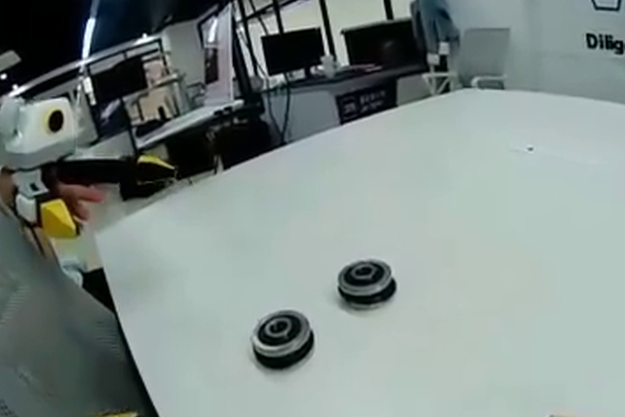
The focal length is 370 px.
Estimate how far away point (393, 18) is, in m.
3.232
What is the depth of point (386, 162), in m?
0.567
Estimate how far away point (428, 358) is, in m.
0.222
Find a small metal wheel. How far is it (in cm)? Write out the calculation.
Pixel: (282, 335)
Opposite edges: (253, 353), (308, 325)
Apparent span = √((308 − 253)² + (353 − 325)²) = 62 px
True span ≈ 4.1 cm
Distance = focal length × true span / apparent span = 370 × 4.1 / 62 = 24.5 cm
